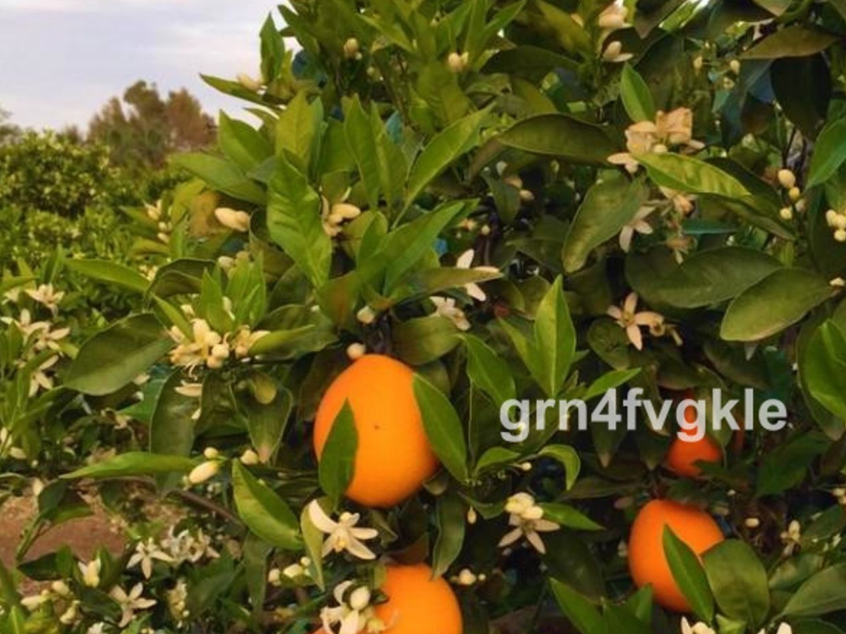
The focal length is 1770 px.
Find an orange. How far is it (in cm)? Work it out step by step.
Position in the image: (378, 430)
Edge pixels: (361, 355), (399, 503)
Size in pixels = √((399 - 361)² + (503 - 355)²) = 153 px
Real size ≈ 9.0 cm
Distance = focal length × real size / size in pixels = 1770 × 9.0 / 153 = 104.1 cm
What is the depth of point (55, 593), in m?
1.508
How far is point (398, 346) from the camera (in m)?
1.101
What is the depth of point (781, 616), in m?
1.068
